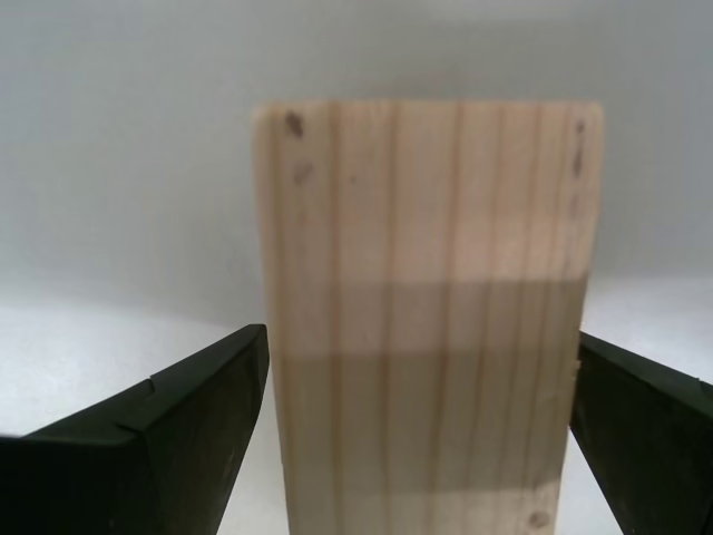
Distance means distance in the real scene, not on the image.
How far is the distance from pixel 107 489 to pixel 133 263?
76 mm

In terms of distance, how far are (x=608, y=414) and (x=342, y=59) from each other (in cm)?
9.3

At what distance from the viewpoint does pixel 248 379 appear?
0.304ft

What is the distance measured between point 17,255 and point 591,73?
151mm

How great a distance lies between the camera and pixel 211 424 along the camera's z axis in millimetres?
77

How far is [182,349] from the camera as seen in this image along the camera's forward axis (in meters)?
0.123

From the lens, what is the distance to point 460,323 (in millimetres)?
49

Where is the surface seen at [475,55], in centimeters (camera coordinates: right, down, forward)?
(2.5, -4.9, 9.9)

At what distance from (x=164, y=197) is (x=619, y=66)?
11.3cm

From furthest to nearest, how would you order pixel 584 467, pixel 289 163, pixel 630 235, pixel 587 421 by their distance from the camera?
pixel 584 467 → pixel 630 235 → pixel 587 421 → pixel 289 163

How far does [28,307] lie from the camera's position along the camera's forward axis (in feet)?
0.392

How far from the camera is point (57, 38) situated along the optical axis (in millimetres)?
99

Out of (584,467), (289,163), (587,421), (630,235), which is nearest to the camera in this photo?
(289,163)

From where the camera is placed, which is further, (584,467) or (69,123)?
(584,467)

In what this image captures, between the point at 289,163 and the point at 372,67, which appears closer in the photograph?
the point at 289,163

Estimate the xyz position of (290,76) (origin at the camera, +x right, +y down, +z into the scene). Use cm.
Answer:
(-1.8, -4.5, 10.1)

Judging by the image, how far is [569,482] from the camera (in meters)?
0.134

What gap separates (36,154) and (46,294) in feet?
0.123

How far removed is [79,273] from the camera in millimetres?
116

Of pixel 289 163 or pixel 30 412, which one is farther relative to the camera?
pixel 30 412

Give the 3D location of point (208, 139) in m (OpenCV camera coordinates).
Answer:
(-0.038, -0.032, 0.106)

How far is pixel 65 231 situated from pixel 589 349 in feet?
0.422

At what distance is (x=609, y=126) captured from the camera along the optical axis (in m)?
0.104
